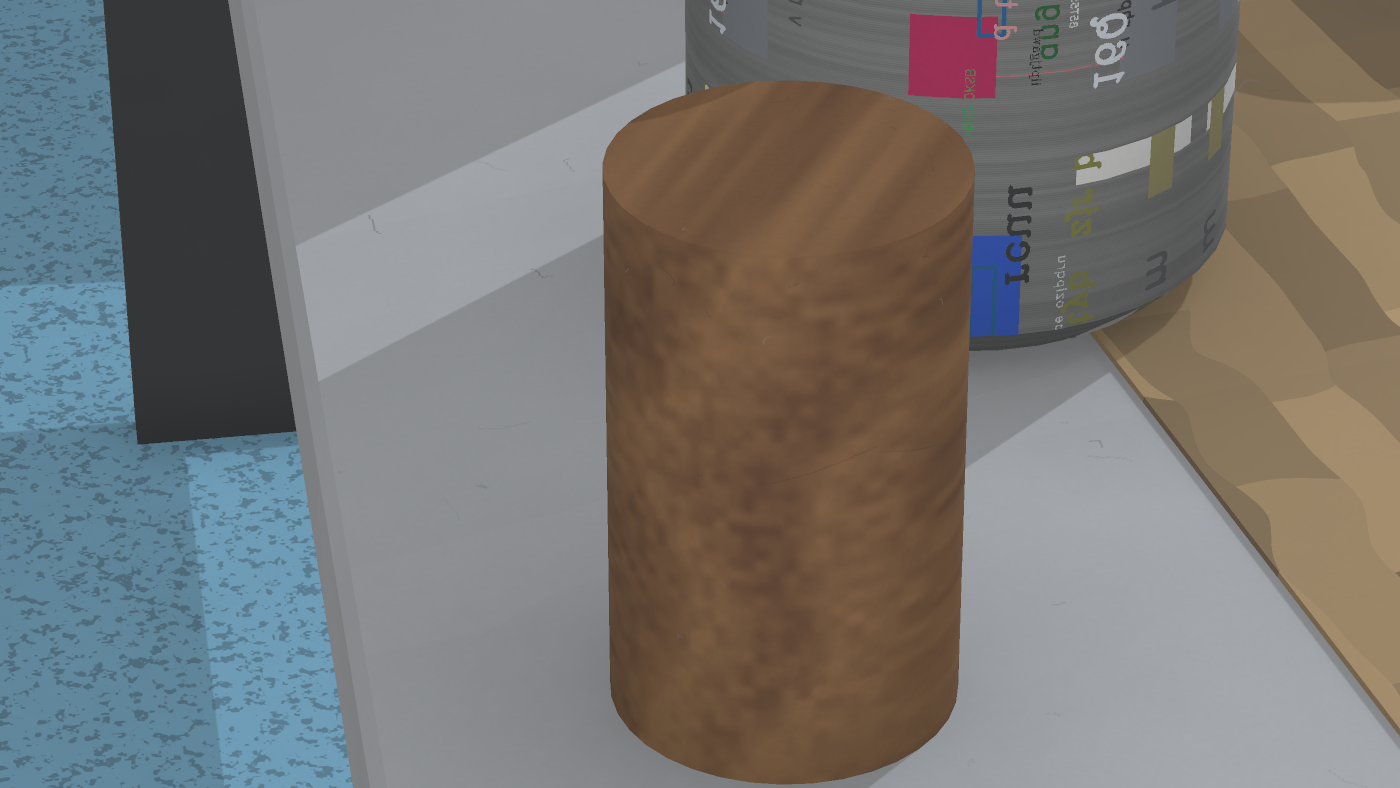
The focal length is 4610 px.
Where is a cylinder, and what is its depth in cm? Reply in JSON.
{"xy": [786, 426], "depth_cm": 56.1}
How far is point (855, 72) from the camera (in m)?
0.654
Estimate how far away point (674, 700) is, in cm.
58.8
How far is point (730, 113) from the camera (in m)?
0.580
